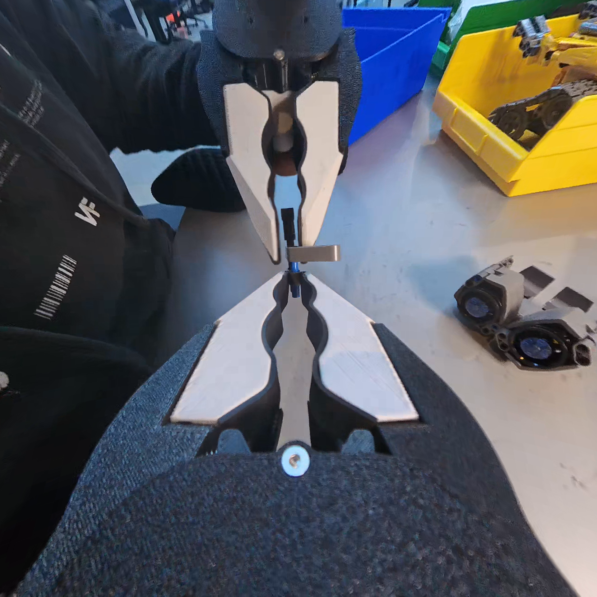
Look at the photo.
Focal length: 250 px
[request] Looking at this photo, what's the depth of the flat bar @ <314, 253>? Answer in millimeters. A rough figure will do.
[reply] 132 millimetres.
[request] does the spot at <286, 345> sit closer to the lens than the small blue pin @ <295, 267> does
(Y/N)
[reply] N.
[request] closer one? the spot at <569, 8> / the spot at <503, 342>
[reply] The spot at <503, 342>.
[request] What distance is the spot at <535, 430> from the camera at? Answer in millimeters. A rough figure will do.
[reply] 171 millimetres.
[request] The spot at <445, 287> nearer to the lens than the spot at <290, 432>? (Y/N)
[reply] N.
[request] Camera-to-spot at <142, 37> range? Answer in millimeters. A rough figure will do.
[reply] 258 millimetres.
